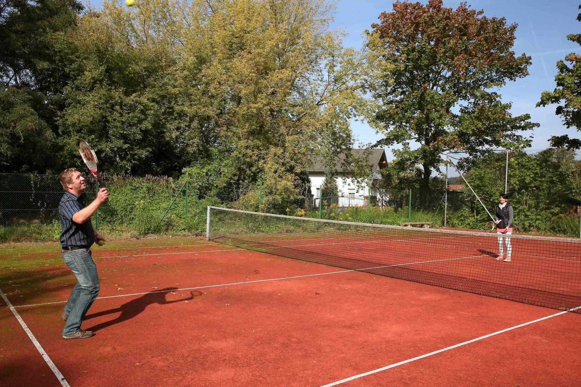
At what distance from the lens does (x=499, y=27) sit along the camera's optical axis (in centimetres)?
2495

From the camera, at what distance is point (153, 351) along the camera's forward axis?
4891 millimetres

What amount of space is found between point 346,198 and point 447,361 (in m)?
19.0

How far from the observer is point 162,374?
4293mm

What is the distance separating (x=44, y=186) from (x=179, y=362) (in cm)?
1270

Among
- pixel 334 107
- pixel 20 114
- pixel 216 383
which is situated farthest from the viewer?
pixel 334 107

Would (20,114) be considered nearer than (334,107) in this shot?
Yes

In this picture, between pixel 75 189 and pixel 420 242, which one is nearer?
pixel 75 189

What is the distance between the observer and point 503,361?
4723mm

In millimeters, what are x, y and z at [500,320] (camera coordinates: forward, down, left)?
(6309, 1912, -3172)

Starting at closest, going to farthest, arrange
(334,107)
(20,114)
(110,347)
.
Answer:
1. (110,347)
2. (20,114)
3. (334,107)

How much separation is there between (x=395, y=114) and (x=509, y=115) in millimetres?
6424

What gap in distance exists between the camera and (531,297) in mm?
7789

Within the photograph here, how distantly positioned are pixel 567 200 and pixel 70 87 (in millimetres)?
23223

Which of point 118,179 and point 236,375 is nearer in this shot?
point 236,375

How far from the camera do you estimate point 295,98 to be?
21938 mm

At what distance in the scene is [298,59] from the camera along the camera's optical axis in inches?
805

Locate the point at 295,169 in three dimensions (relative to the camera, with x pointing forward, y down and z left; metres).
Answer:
(20.70, -1.17, -0.26)

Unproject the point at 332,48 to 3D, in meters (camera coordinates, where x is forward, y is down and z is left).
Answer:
(21.00, -7.30, -2.11)

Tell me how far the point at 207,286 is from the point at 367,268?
4158 millimetres

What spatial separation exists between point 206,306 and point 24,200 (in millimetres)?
10762

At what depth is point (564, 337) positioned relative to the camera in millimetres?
5598

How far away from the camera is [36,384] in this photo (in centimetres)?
404
